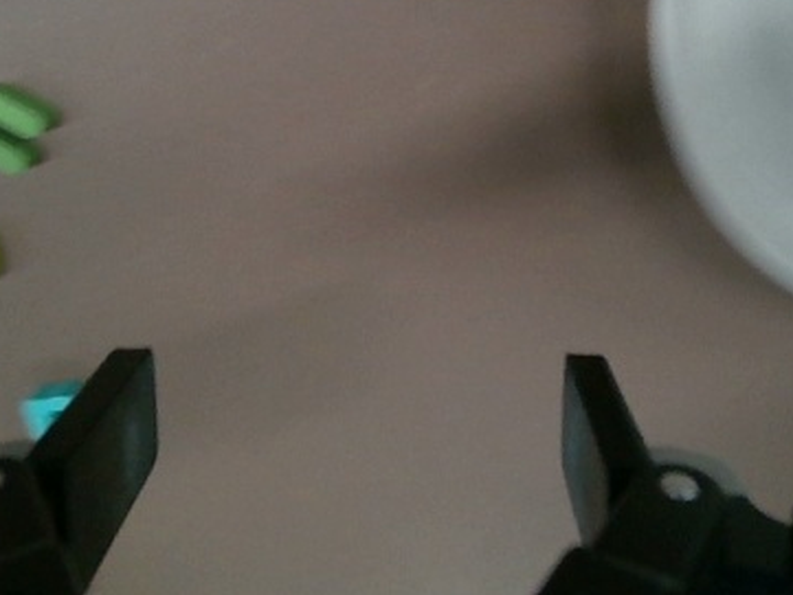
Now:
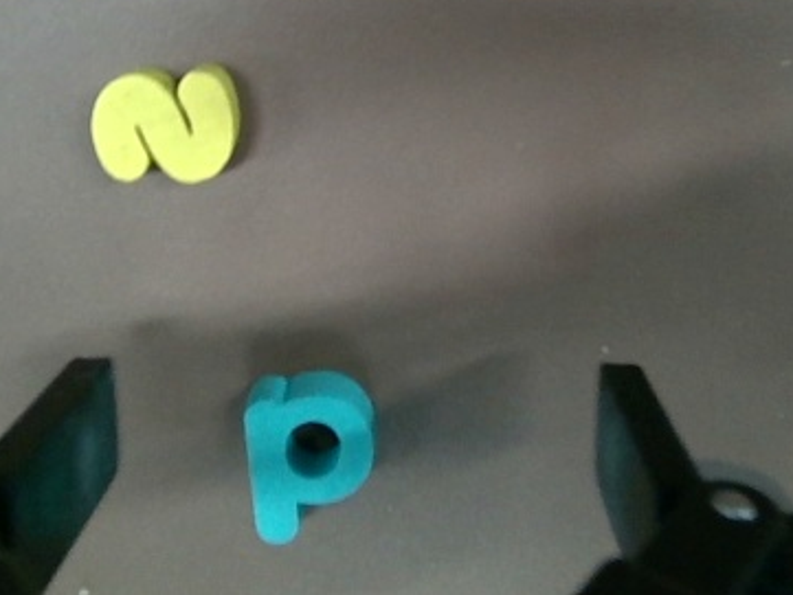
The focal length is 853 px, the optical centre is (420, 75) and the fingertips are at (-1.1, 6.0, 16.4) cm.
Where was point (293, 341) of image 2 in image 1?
[48, 367]
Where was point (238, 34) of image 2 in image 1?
out of view
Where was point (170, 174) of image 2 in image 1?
out of view
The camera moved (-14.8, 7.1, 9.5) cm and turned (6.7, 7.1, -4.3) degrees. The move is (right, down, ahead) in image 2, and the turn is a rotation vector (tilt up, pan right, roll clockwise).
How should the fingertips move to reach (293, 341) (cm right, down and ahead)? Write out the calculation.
In image 1: (48, 367)
Lens distortion: small
Without the rotation = (48, 367) rotated by (-6.7, -7.1, 4.3) degrees = (-137, 472)
Shift in x = -137 − 293 = -430 px
Pixels from centre = -137 − 420 = -557 px
Depth = (focal length × move right − pixels from centre × move ahead) ÷ shift = (853 × (-14.8) − (-557) × 9.5) ÷ (-430) = (-12624.4 − (-5291.5)) ÷ (-430) = -7332.9 ÷ (-430) = 17.1 cm
Right of the camera = (x − centre x) × depth ÷ focal length = (293 − 420) × 17.1 ÷ 853 = -2.5 cm
Down from the camera = (y − centre y) × depth ÷ focal length = (341 − 75) × 17.1 ÷ 853 = 5.3 cm
Offset = (right, down, depth) − fingertips = (-2.5, 5.3, 17.1) − (-1.1, 6.0, 16.4) = (-1.4, -0.7, 0.7) cm
Would the fingertips close on that exact spot? maybe
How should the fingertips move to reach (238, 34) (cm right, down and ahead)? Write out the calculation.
In image 1: out of view, so can't triangulate
Depth by eye ≈ 15.4 cm
Right of the camera = (x − centre x) × depth ÷ focal length = (238 − 420) × 15.4 ÷ 853 = -3.3 cm
Down from the camera = (y − centre y) × depth ÷ focal length = (34 − 75) × 15.4 ÷ 853 = -0.7 cm
Offset = (right, down, depth) − fingertips = (-3.3, -0.7, 15.4) − (-1.1, 6.0, 16.4) = (-2.2, -6.7, -1.0) cm
Would the fingertips close on that exact spot? no
